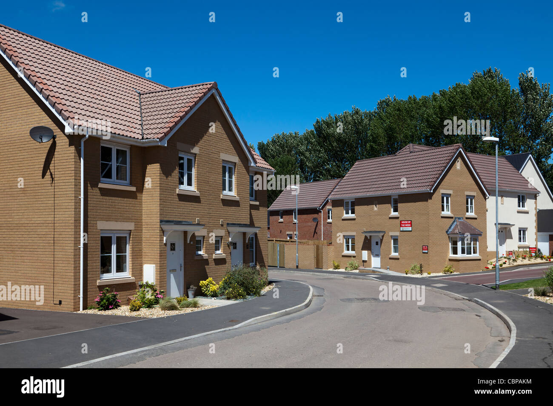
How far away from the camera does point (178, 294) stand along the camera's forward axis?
19859mm

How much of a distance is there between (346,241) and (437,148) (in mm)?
10513

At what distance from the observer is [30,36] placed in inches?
783

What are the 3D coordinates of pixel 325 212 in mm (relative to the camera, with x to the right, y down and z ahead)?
(4757, 893, 48938)

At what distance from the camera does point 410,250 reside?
36.5m

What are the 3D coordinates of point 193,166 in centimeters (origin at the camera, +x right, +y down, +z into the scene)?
(-351, -154, 2116)

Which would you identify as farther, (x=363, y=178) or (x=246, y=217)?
(x=363, y=178)

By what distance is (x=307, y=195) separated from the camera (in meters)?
52.4

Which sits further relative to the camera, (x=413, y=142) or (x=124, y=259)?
(x=413, y=142)

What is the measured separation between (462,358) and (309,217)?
130ft

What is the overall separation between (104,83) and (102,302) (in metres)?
9.41

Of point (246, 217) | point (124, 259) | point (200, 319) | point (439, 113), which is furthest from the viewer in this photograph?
point (439, 113)

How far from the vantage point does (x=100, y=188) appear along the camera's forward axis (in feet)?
57.7

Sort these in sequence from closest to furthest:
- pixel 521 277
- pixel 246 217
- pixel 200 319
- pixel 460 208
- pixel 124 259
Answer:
pixel 200 319 → pixel 124 259 → pixel 246 217 → pixel 521 277 → pixel 460 208

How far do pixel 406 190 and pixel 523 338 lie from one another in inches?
966

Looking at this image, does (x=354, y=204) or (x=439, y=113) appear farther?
(x=439, y=113)

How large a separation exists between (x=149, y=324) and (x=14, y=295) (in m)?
6.42

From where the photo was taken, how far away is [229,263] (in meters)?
23.4

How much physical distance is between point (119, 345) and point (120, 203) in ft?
24.7

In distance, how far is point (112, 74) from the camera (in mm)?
22594

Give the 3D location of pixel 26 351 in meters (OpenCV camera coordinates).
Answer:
(-5.49, 3.27, 10.99)

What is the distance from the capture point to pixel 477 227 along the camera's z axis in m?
39.2

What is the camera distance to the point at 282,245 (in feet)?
147
